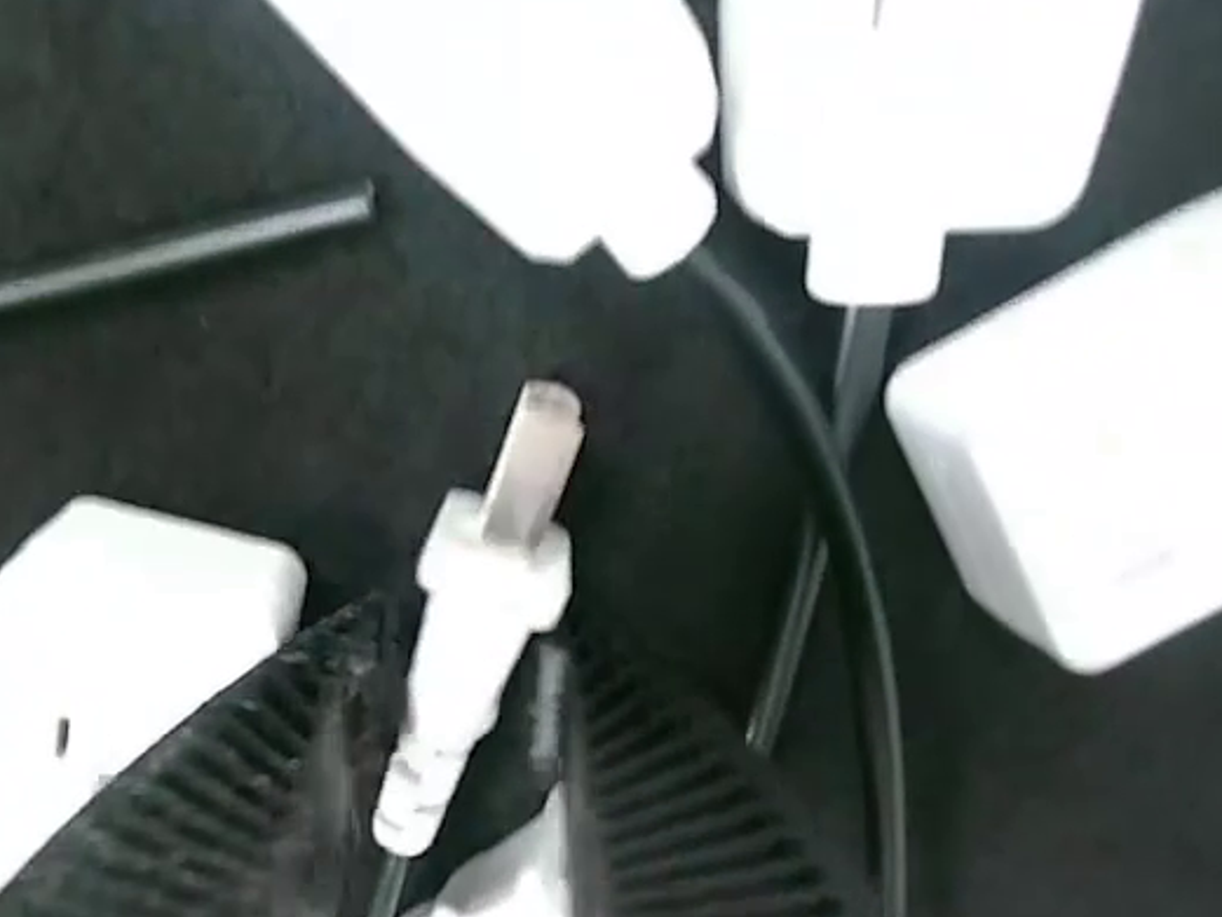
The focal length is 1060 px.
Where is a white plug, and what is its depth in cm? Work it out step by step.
Position in the image: (918, 92)
Endpoints: (725, 125), (1103, 125)
Size in the image = 1103 - 725 = 378 px
Real size: about 3.2 cm
Distance = focal length * real size / size in the image = 1060 * 3.2 / 378 = 9.0 cm
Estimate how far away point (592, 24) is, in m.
0.084
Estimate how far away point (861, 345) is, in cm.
10.7
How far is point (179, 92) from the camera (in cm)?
10.6
